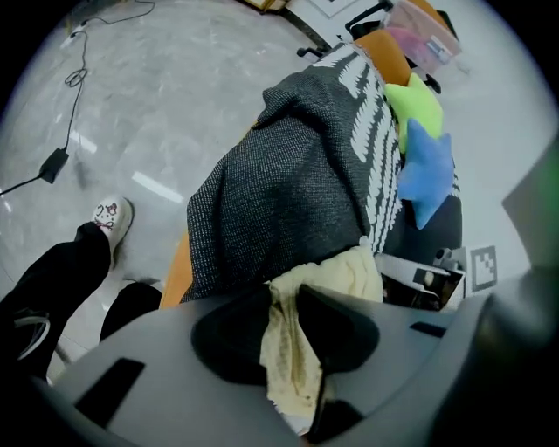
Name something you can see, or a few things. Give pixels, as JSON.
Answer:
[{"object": "shoe", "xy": [109, 217]}, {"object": "shorts", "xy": [334, 271]}, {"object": "blue cushion", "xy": [429, 170]}]

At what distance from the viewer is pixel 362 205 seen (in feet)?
0.52

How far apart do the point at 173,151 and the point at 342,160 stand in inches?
6.90

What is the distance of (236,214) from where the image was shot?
0.351 ft

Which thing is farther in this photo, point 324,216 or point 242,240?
point 324,216

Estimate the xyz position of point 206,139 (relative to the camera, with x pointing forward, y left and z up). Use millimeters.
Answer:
(98, 68, 76)

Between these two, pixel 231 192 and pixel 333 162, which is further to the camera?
pixel 333 162

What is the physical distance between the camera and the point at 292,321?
0.09 metres

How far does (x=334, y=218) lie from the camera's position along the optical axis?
145 mm

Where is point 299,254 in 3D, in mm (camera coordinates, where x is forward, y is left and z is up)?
(126, -17, -31)

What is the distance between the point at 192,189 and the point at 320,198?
122 millimetres

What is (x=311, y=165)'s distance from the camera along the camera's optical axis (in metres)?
0.14

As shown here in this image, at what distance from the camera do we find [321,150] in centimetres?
14.3

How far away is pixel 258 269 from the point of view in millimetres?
112

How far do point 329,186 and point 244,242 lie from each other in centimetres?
10.9

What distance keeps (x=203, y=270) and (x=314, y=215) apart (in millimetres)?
115

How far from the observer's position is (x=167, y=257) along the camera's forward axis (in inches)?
3.54

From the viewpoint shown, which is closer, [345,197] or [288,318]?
[288,318]
